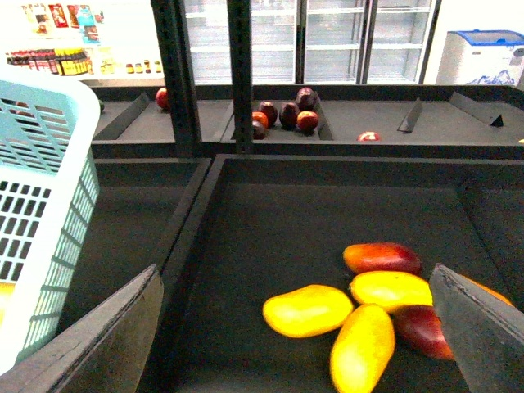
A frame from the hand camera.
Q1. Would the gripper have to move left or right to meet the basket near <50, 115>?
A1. left

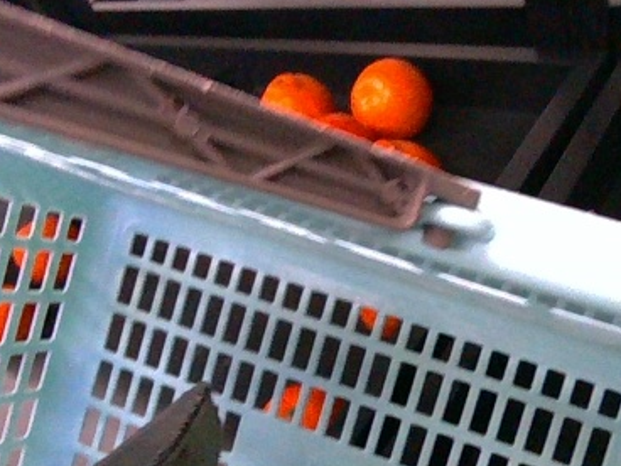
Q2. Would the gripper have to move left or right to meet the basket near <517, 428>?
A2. right

